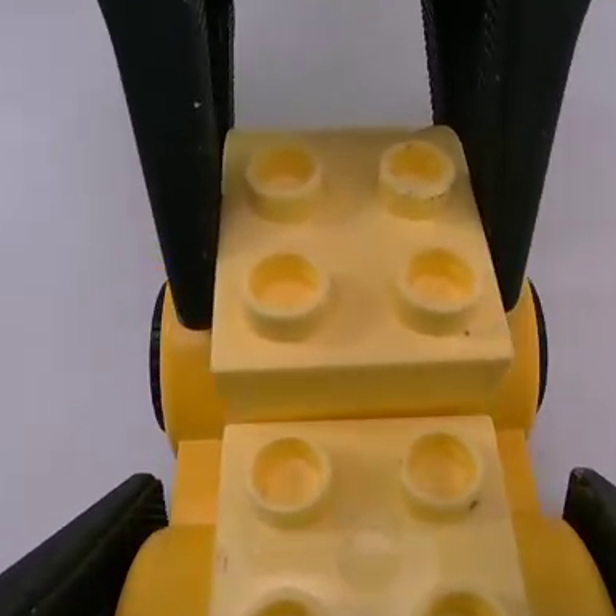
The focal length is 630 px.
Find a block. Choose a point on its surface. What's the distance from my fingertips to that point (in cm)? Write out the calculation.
Where the fingertips would meet: pixel (363, 507), depth ≈ 9.5 cm
Block: pixel (365, 541), depth ≈ 6.6 cm
Forward = object depth − fingertip depth = 6.6 − 9.5 = -2.9 cm
Right of the fingertips ≈ 0.0 cm
Down from the fingertips ≈ -0.7 cm
Total distance = √(forward² + right² + down²) = √((-2.9)² + 0.0² + (-0.7)²) = 3.0 cm
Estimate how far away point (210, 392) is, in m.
0.088
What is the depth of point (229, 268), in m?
0.075
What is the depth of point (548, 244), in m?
0.145
